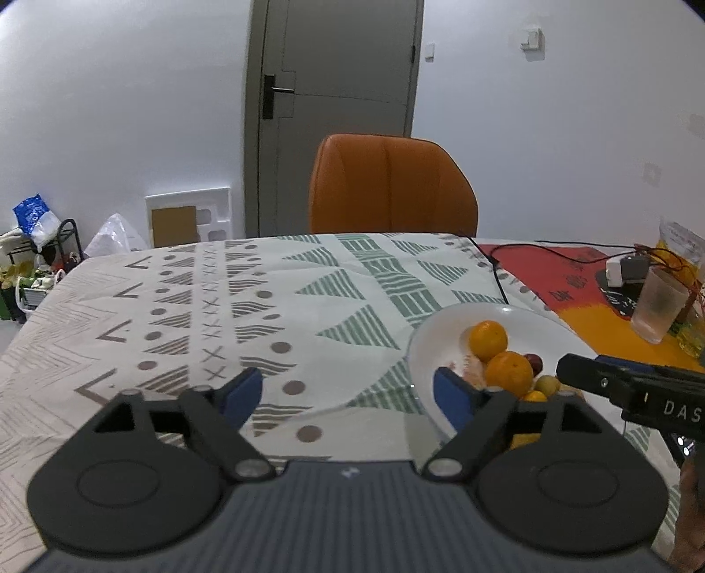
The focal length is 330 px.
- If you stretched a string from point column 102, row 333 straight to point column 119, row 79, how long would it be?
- around 159.2 cm
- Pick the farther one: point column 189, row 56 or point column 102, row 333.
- point column 189, row 56
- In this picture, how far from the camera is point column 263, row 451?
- around 20.5 cm
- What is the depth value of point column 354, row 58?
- around 136.4 cm
